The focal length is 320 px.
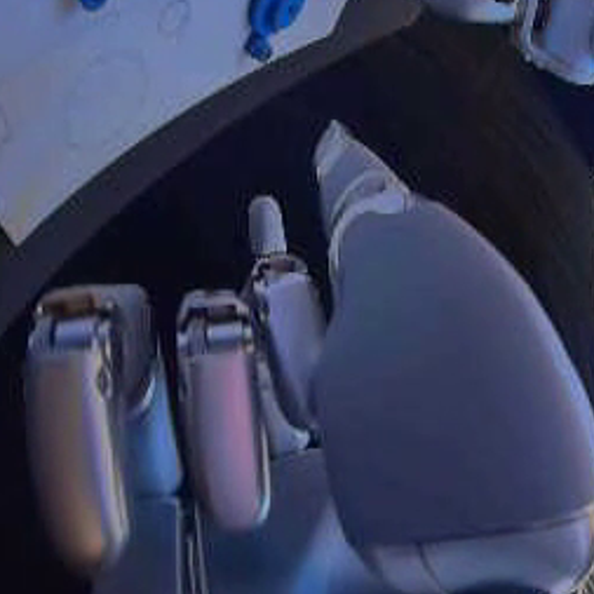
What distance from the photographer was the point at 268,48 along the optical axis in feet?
0.82

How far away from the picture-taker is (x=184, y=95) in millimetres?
239

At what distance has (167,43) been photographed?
18.0 cm

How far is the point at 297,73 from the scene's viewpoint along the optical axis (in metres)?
0.39

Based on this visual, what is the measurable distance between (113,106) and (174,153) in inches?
4.99

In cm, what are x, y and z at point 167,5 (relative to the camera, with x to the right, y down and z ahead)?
(-8.7, -13.9, 15.6)

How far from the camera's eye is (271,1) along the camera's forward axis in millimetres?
210

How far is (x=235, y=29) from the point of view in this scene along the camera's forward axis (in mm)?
225

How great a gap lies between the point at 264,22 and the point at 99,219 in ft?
0.68

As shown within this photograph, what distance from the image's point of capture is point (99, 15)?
123mm

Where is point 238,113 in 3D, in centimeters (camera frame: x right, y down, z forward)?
(-7.4, -17.1, 34.9)

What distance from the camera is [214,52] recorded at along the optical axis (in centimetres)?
22.8

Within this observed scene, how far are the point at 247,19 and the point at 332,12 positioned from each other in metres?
0.16

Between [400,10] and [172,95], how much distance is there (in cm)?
51.3

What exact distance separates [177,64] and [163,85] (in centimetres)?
1.7

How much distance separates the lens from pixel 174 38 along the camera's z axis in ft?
0.60

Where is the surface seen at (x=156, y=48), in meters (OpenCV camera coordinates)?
(-0.099, -0.128, 0.176)
